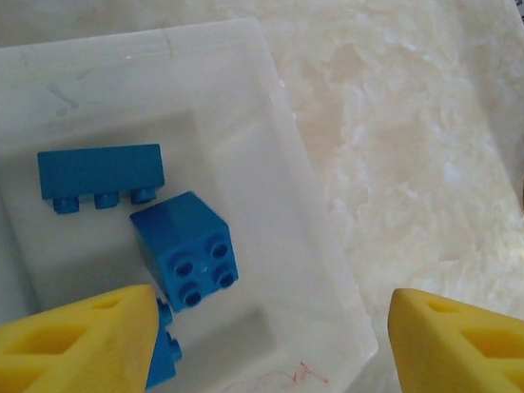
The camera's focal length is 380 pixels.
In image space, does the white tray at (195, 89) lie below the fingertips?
nope
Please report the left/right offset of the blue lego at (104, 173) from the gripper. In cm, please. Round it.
7cm left
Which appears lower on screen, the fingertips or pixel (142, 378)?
pixel (142, 378)
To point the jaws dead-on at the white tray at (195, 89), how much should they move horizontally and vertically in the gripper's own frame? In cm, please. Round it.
3cm left, 3cm up
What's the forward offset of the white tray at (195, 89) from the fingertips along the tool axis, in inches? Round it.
4in
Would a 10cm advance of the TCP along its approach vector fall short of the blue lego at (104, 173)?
nope
